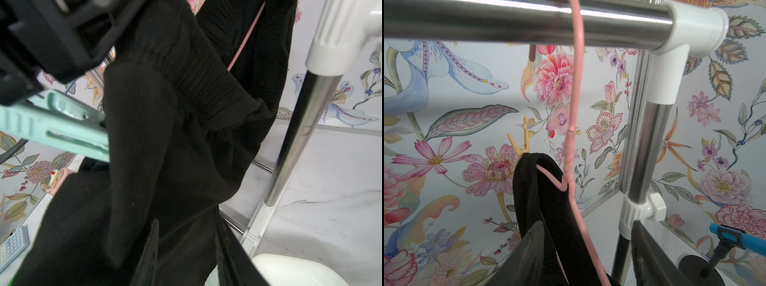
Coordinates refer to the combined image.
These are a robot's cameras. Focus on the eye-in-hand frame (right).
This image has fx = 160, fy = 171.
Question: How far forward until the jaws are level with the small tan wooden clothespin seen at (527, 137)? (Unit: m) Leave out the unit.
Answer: 0.300

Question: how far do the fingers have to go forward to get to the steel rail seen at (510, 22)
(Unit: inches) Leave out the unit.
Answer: 0.7

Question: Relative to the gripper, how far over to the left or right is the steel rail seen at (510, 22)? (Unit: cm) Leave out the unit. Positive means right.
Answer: -3.2

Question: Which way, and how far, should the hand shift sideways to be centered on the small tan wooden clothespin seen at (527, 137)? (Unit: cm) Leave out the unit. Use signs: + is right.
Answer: -15.3

